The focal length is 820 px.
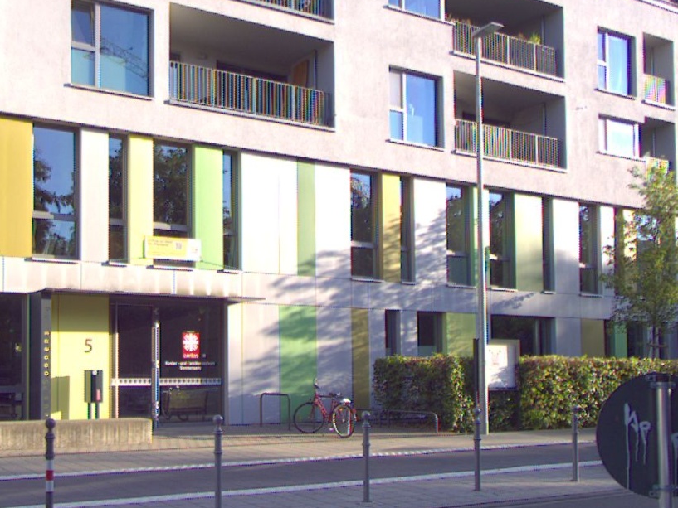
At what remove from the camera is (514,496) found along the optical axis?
10.2 m

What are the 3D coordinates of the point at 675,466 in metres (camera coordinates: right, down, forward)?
(1.64, 1.03, 4.39)

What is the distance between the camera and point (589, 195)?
29.8 meters

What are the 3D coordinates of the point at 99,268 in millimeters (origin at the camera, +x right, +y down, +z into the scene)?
(-5459, 265, 18090)

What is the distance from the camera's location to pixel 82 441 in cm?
1385

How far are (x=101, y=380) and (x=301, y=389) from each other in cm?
566

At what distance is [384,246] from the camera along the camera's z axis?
77.8ft

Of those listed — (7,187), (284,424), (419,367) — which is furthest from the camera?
(419,367)

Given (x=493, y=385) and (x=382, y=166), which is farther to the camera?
(x=382, y=166)

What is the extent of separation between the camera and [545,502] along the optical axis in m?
9.71

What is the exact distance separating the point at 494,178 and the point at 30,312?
15.2 m

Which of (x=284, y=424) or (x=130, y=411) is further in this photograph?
(x=284, y=424)

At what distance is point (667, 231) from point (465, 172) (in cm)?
624

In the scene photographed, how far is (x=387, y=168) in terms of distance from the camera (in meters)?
24.1

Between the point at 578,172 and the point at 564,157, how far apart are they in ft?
2.44

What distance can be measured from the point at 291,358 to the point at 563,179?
12.2 meters

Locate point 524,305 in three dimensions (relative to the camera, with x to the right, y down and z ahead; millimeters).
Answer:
(5628, 1599, 27221)

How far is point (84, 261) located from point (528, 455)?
10.0 meters

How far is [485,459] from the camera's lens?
13378mm

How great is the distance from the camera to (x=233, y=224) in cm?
2074

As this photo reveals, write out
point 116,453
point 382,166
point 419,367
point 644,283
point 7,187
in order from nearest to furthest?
point 116,453
point 7,187
point 419,367
point 382,166
point 644,283

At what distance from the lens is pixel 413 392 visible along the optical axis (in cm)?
2056

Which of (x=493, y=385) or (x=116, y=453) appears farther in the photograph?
(x=493, y=385)
